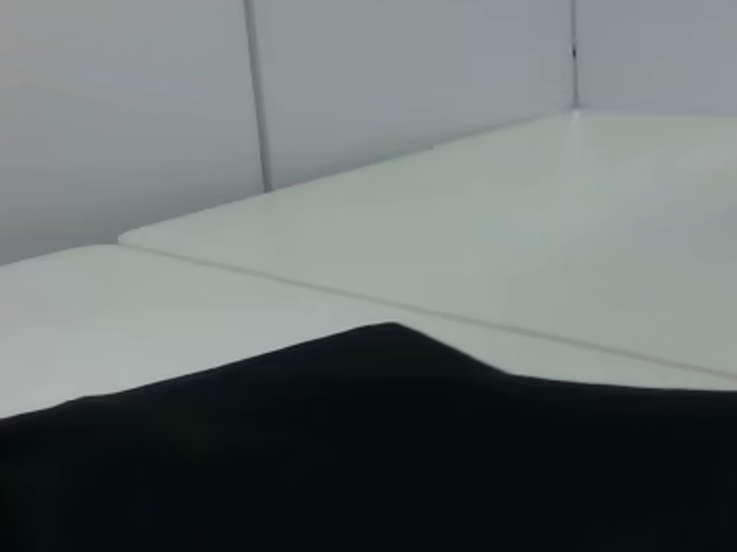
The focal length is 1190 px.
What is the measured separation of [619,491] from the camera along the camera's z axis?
0.413 metres

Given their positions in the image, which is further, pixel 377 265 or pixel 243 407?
pixel 377 265

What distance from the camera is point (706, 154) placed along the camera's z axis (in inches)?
39.75

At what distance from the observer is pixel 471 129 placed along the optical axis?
1.205 metres

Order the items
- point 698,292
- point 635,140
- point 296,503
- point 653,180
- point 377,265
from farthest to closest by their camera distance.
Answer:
1. point 635,140
2. point 653,180
3. point 377,265
4. point 698,292
5. point 296,503

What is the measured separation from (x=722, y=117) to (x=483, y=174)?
294 millimetres

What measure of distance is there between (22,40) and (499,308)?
0.469 metres

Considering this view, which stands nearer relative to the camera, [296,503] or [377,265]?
[296,503]

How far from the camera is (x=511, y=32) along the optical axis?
1.211m

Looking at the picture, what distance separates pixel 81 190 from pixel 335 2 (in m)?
0.292

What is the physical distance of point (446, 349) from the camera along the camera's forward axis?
1.842 ft

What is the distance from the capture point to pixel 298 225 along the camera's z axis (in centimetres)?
89.4

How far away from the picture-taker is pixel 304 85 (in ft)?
3.518

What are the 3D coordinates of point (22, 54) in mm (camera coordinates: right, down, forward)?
(-266, -171, 914)

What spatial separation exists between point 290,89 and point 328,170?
3.43 inches

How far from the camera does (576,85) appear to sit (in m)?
1.279

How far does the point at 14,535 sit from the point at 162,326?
10.47 inches

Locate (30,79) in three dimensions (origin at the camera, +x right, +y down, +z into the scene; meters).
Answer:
(-0.262, -0.152, 0.921)

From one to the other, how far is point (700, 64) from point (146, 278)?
63.6cm

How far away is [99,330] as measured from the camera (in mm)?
684

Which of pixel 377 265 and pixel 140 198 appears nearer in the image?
pixel 377 265

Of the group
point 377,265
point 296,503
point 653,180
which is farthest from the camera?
point 653,180

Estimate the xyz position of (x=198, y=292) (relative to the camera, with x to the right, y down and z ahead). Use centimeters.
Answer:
(-10.6, 1.0, 73.9)
